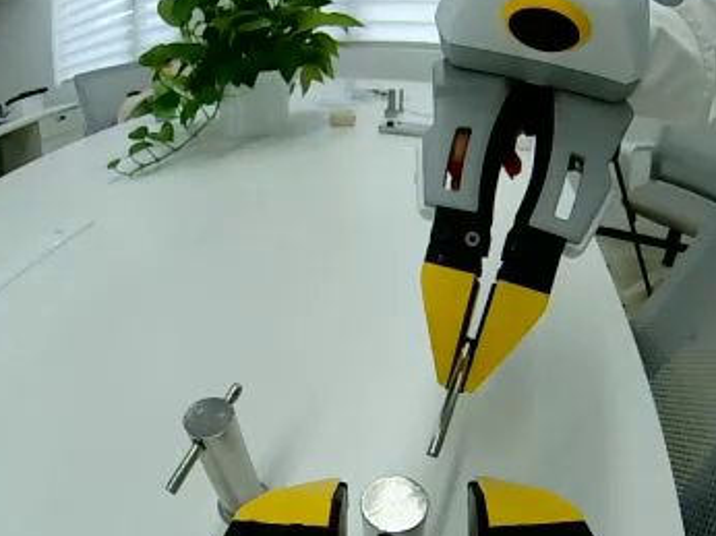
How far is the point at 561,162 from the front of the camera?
0.15 meters

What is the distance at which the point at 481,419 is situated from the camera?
0.22 m

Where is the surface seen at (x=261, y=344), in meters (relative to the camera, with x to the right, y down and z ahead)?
(-0.062, 0.049, 0.274)

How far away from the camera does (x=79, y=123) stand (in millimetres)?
2517

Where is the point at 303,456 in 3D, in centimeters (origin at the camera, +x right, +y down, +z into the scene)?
(-2.8, 9.1, 19.9)

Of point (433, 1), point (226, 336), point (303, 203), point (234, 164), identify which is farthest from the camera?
point (433, 1)

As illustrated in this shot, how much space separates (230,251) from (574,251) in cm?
31.1

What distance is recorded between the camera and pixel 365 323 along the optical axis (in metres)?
0.29

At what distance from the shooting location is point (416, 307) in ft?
1.01

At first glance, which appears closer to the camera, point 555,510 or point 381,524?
point 555,510

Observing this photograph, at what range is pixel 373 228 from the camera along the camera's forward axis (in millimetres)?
426

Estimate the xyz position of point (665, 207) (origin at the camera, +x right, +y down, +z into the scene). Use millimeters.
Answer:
(1097, -235, 1288)

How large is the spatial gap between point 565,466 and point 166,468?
20.1 centimetres

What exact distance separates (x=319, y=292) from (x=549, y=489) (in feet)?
0.69

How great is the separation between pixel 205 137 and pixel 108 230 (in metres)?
0.42

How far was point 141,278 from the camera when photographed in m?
0.35

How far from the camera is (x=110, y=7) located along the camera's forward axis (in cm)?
257.6

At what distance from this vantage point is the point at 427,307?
162 mm

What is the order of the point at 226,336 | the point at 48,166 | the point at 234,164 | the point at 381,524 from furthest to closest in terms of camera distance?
the point at 48,166 > the point at 234,164 > the point at 226,336 > the point at 381,524

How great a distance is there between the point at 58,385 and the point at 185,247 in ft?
0.64

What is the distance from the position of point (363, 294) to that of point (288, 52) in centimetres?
56.1

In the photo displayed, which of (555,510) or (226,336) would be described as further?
(226,336)
